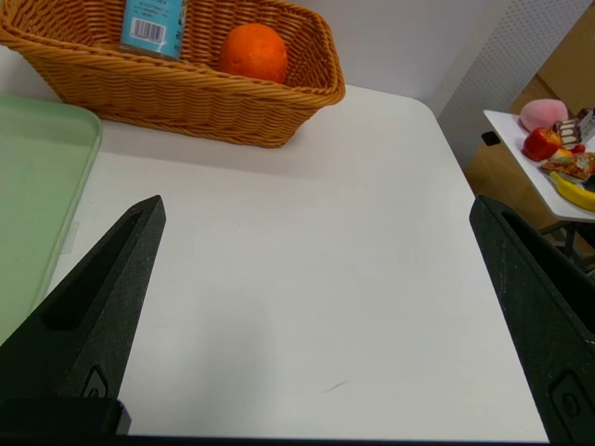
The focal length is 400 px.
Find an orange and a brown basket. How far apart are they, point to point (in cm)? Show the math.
Orange: pixel (251, 57), depth ≈ 39.5 cm
Brown basket: pixel (175, 96), depth ≈ 36.0 cm
Gap in the image plane ≈ 8.3 cm
Depth gap = 39.5 − 36.0 = 3.5 cm
Straight-line distance = √(gap in the image plane² + depth gap²) = √(8.3² + 3.5²) = 9.0 cm
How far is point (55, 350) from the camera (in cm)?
7.3
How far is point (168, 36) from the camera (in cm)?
39.2
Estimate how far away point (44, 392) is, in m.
0.065
